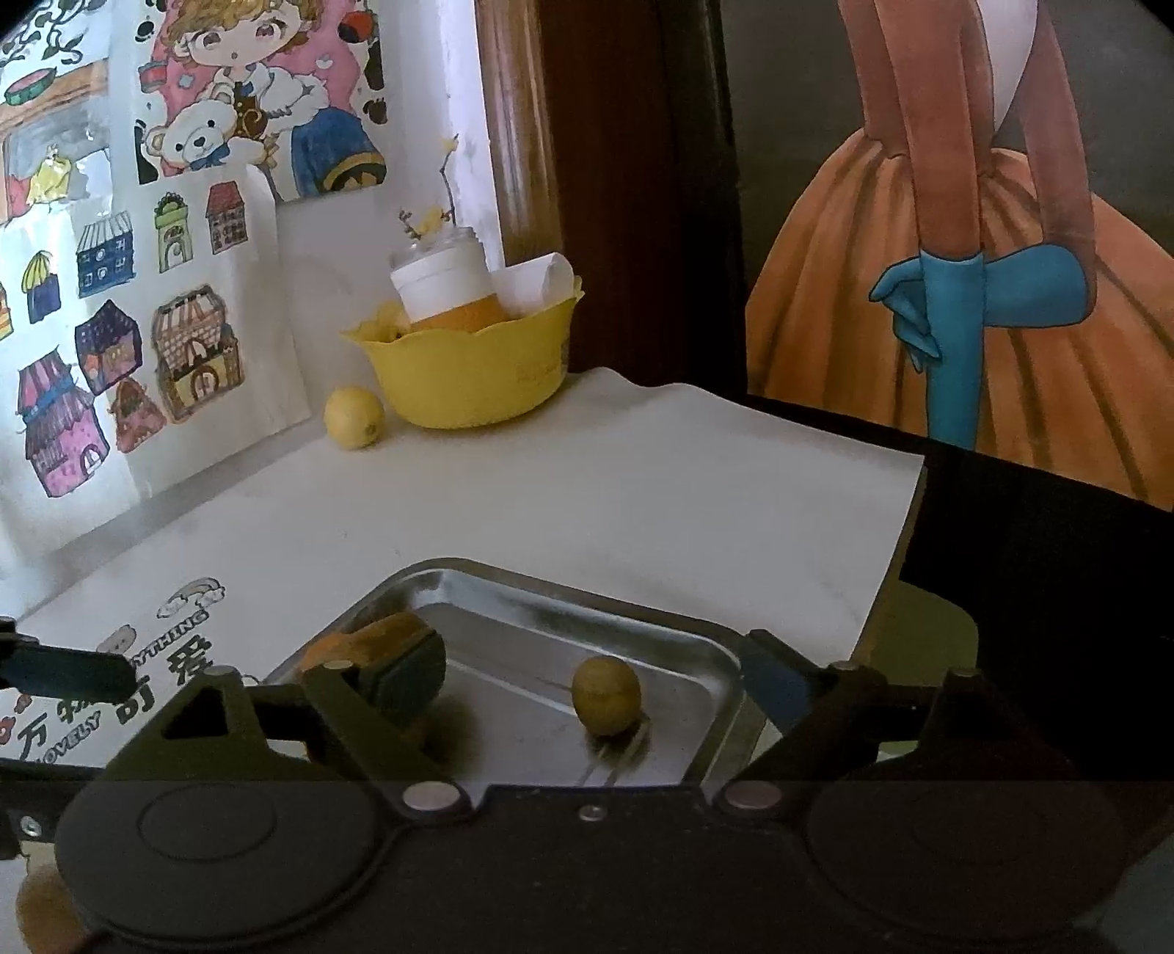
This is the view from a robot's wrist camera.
Q1. Seen from the camera, is the motion left or right when the hand shifts sideways from where the small yellow-green fruit @ x=606, y=694 is to where the lemon is? Format: JSON
A1. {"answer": "left"}

Q2. To carry something from the small yellow-green fruit @ x=606, y=694 over to the lemon, which direction in the camera image does the arm travel, right or left? Format: JSON
A2. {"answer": "left"}

Q3. Scrolling through this picture from its lower end, which of the small yellow-green fruit @ x=606, y=694 or the lemon do you come across first? Format: JSON
A3. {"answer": "the small yellow-green fruit"}

Q4. Would `dist(the small yellow-green fruit @ x=606, y=694) < dist(the lemon)` evaluate to true, with dist measured from the camera? Format: JSON
A4. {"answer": "yes"}

